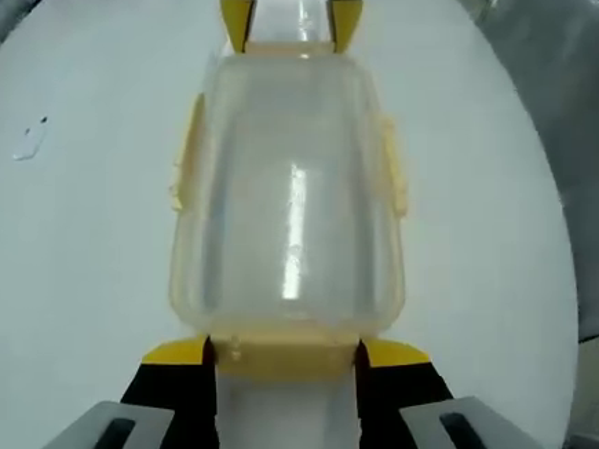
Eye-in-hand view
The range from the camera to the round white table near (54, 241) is 19.3 cm.
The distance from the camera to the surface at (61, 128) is 23.6 cm.
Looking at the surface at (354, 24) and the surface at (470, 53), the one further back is the surface at (470, 53).
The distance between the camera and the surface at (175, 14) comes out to 30.3 cm.
